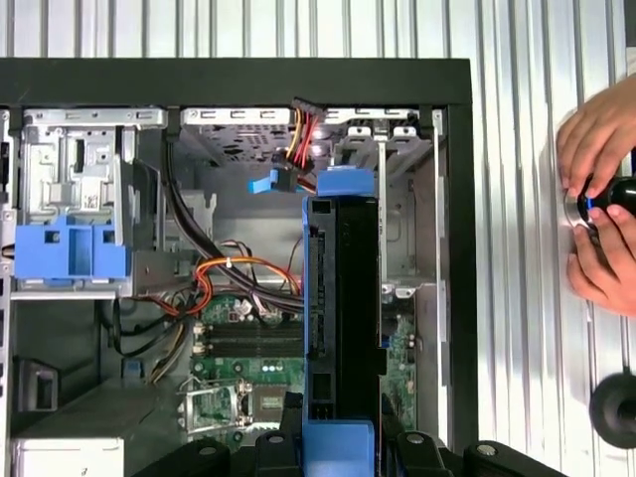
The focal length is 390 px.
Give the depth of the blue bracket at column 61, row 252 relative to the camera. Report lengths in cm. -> 28.0 cm
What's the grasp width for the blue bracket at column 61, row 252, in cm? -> 4.7 cm
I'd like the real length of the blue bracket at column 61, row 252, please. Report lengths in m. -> 0.083 m
